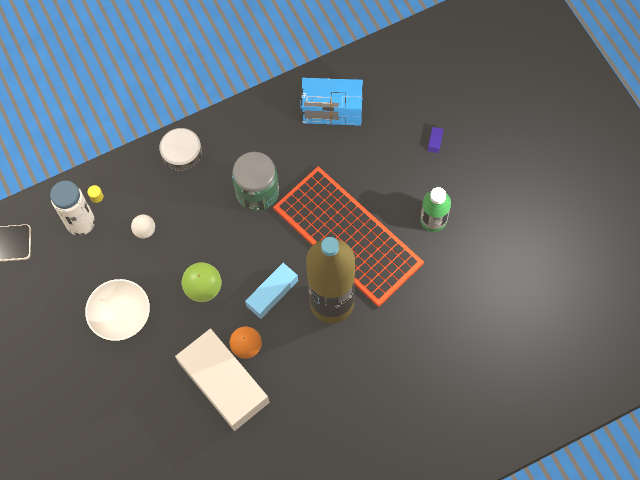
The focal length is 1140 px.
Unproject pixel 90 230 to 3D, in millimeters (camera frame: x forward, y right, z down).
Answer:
(2315, -467, -19)

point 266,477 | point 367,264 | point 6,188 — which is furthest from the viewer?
point 6,188

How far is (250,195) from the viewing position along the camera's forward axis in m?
2.254

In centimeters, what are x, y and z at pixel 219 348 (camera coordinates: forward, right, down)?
(217.5, -19.2, 20.7)

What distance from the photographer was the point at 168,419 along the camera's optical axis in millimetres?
2176

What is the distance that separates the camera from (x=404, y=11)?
10.788 ft

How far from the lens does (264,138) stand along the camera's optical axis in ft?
7.852

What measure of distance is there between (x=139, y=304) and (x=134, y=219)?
17.3 centimetres

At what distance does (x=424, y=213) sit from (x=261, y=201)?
32.7cm

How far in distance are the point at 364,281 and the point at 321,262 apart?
272 mm

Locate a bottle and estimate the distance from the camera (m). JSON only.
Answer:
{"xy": [435, 210], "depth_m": 2.220}

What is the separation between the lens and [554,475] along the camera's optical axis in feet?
9.149

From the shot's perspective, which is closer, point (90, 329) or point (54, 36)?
point (90, 329)

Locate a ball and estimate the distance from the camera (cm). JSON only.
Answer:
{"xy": [143, 226], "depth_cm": 227.5}

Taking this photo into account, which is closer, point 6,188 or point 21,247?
point 21,247

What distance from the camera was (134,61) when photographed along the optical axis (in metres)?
3.246

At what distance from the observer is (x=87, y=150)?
314.4 cm

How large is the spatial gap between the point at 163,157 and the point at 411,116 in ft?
1.729

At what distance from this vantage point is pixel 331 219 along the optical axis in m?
2.303
